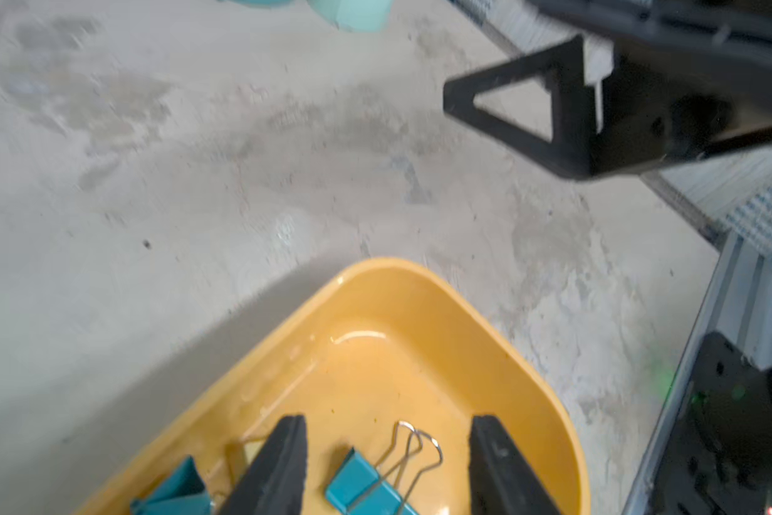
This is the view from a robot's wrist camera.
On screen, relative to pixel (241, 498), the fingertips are higher.
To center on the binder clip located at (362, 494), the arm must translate left.
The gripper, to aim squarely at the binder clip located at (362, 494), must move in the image down.
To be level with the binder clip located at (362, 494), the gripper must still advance 64 millimeters.
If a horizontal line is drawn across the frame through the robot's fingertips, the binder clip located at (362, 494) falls below it.
